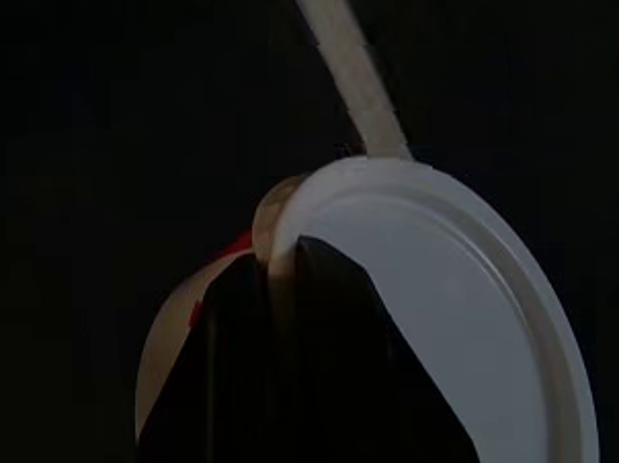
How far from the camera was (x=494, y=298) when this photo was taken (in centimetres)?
13.5

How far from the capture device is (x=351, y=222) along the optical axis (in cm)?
12.3

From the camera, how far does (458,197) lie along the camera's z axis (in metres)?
0.133

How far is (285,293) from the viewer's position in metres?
0.095

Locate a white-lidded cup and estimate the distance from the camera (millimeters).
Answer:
[472, 367], 131 millimeters

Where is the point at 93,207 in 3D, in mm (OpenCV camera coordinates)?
(-106, -11, 400)

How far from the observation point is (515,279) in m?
0.136

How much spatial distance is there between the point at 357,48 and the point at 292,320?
1.232ft

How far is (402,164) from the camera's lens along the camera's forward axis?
127mm

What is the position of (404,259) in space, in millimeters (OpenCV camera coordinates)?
(14, 4, 128)

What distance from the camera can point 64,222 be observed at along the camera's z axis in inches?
15.54

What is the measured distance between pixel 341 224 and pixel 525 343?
3.7 centimetres

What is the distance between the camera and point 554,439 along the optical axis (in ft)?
0.448
